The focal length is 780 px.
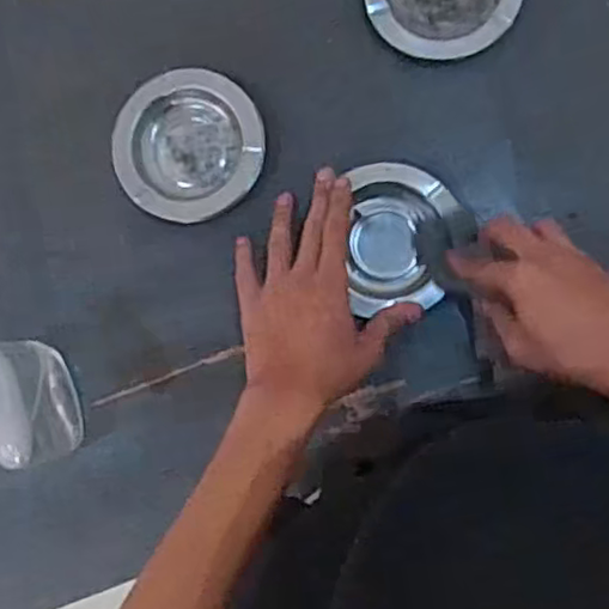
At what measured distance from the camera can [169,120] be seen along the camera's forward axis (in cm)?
62.2

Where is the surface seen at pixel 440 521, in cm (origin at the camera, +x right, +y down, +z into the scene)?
(7.9, 12.7, 45.8)

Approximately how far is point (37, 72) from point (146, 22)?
0.105 m

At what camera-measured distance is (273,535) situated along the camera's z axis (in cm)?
45.6

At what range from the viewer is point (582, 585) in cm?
41.8

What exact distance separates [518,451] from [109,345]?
13.56 inches

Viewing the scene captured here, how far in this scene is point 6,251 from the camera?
633 millimetres

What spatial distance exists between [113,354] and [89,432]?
66mm

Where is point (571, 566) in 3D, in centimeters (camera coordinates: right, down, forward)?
(14.3, 14.1, 42.4)

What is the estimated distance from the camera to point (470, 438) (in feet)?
1.569

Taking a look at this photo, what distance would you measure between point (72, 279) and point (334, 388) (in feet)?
0.839

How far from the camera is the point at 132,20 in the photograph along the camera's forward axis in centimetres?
67.9

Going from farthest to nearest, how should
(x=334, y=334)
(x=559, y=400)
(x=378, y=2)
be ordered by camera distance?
1. (x=378, y=2)
2. (x=334, y=334)
3. (x=559, y=400)

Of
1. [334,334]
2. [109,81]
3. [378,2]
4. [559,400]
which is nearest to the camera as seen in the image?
[559,400]

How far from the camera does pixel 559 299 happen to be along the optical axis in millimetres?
484

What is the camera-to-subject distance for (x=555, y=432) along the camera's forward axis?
18.22 inches

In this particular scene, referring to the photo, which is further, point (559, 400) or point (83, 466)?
point (83, 466)

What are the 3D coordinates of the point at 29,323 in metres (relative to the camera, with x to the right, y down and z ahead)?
(-0.225, 0.016, 0.628)

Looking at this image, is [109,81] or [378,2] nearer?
[378,2]

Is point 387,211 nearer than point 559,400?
No

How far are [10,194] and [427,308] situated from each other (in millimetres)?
357

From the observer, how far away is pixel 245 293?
0.577m

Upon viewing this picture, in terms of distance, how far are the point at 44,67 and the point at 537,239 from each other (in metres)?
0.433
